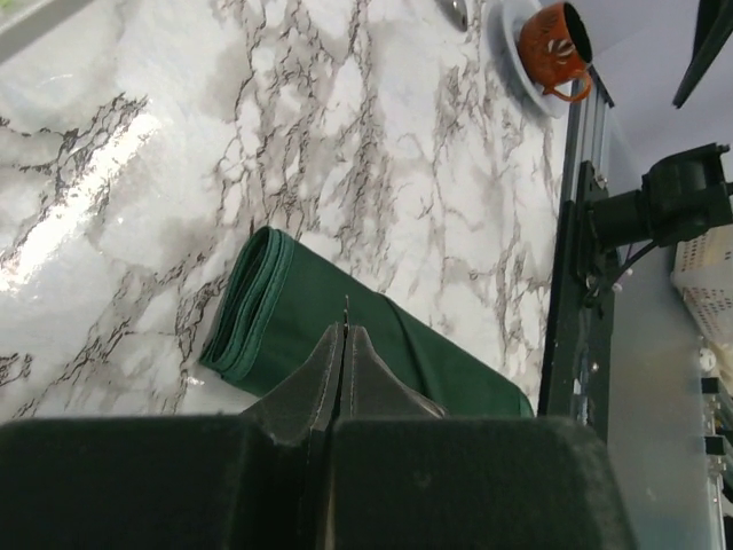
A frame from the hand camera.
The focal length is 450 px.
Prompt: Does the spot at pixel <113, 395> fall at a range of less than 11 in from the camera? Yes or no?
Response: Yes.

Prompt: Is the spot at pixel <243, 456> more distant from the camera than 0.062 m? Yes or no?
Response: No.

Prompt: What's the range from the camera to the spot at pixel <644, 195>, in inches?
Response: Roughly 20.1 in.

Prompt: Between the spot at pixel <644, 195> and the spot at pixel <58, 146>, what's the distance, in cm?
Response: Roughly 55.2 cm.

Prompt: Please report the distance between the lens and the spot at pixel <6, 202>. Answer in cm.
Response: Roughly 16.4 cm.

